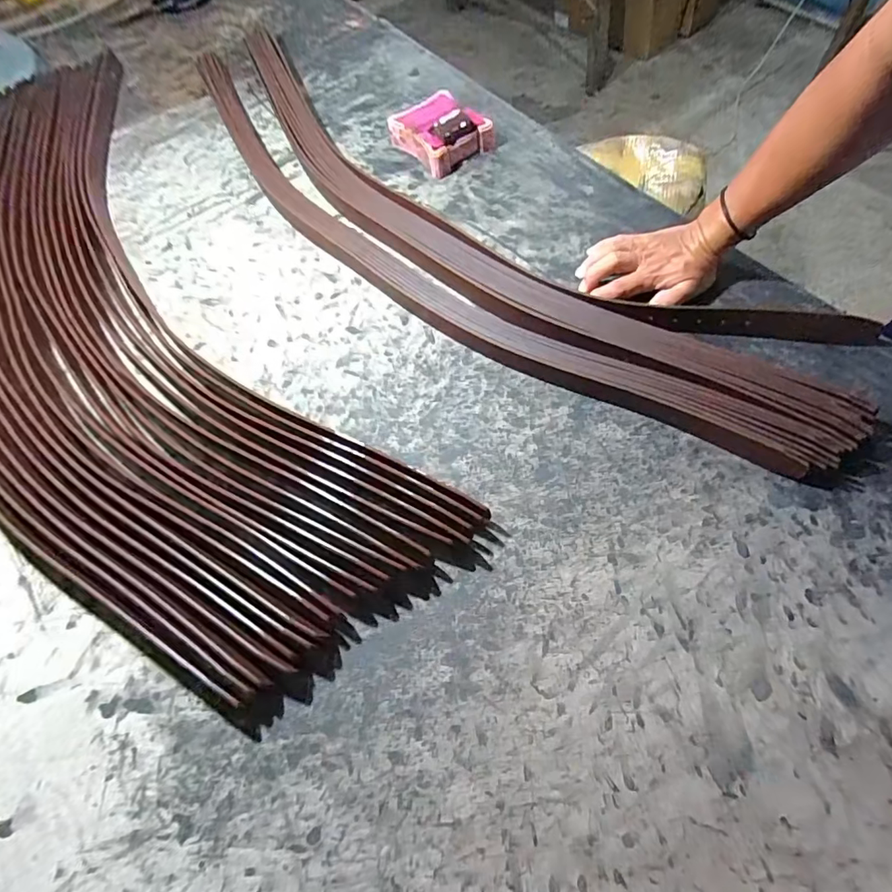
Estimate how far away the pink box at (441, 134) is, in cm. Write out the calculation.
Edge pixels: (387, 120), (495, 143)
Real span ≈ 15.6 cm
Span in pixels = √((495 − 387)² + (143 − 120)²) = 110 px
Focal length ≈ 490 px
Distance = focal length × real span / span in pixels = 490 × 15.6 / 110 = 69.5 cm
